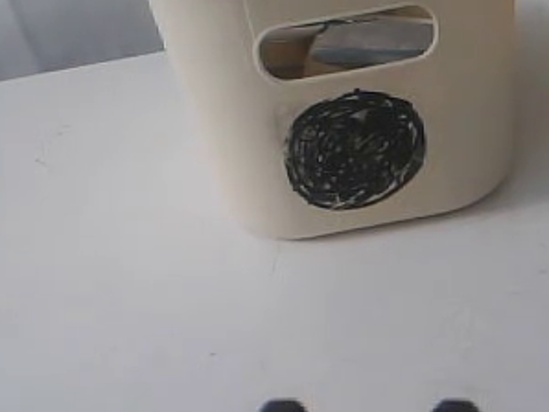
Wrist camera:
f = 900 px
In this image, is the spot at pixel (374, 234) over 25 cm away from the camera? (yes/no) Yes
distance camera the spot at pixel (404, 411) 37.5 cm
how far apart the spot at pixel (502, 205) and the spot at pixel (304, 276) 11.6 cm
need distance the spot at pixel (135, 142) to the spot at pixel (8, 103) 14.5 cm
Tell me the distance from the viewpoint to the spot at pixel (135, 142). 62.8 cm
Checking: how far is the spot at pixel (502, 205) from my camera right now? 48.5 cm
What's the depth of the spot at pixel (328, 355) in this frame? 41.2 cm
